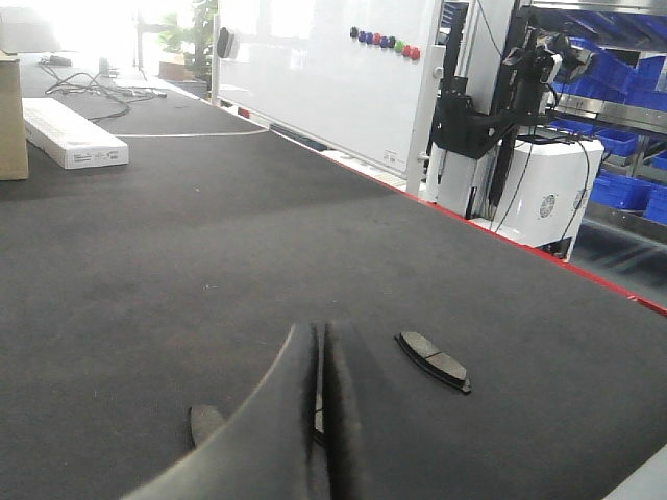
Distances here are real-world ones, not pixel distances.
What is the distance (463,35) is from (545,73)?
321 millimetres

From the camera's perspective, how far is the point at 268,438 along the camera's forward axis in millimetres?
78

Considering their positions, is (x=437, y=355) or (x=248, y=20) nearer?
(x=437, y=355)

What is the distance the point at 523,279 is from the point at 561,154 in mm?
1187

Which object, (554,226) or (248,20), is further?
(554,226)

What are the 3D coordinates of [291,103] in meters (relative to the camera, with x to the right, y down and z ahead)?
(-0.099, -0.411, 1.706)

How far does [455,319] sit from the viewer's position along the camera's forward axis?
0.72 metres

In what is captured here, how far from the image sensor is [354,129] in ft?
4.76

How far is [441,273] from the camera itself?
2.808 ft

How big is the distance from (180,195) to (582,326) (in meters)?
0.77

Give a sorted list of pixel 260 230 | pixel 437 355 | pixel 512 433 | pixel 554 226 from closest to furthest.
pixel 512 433, pixel 437 355, pixel 260 230, pixel 554 226

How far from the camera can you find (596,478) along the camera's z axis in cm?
48.8

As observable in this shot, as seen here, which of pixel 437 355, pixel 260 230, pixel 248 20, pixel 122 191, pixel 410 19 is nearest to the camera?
pixel 437 355

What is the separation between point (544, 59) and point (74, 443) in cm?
137.6

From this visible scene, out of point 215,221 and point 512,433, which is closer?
point 512,433

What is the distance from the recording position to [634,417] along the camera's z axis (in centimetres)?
57.5

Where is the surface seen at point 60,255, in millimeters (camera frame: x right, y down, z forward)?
(-381, 42, 759)

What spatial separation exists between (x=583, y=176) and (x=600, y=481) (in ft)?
5.82

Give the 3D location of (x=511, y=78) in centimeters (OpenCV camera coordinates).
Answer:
(55.4, -43.3, 150.4)

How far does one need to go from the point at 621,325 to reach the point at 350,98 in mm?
927

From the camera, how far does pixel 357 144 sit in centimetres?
144.6

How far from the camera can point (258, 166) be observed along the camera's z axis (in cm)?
132.9

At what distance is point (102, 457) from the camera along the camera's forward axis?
0.44 metres
